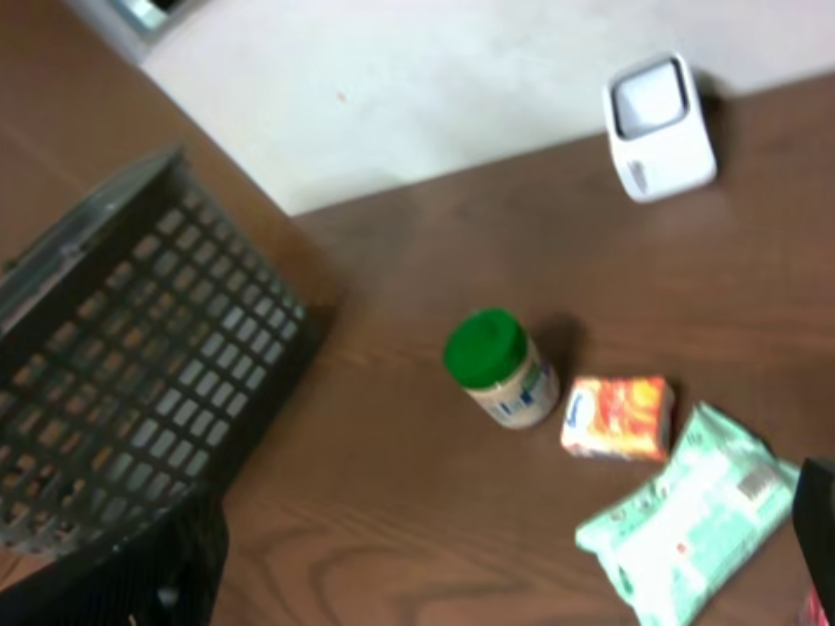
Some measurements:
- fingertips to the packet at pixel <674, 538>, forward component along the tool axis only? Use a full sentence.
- The fingertips would come level with the packet at pixel <674, 538> after a forward move of 16.4 cm.
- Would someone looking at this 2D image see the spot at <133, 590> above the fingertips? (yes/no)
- No.
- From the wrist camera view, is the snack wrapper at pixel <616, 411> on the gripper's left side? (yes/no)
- no
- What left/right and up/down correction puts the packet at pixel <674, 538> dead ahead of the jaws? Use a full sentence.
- Depth aside, aligning with the packet at pixel <674, 538> needs a move of 9.9 cm right and 17.8 cm down.
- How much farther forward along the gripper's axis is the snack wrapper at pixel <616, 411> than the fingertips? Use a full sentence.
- The approach-axis offset between the TCP and the snack wrapper at pixel <616, 411> is 25.9 cm.
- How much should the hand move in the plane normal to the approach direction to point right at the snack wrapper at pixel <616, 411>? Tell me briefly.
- You'd move 8.1 cm right and 15.7 cm down.
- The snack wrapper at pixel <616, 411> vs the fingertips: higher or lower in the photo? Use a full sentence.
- The snack wrapper at pixel <616, 411> is higher in the photo.
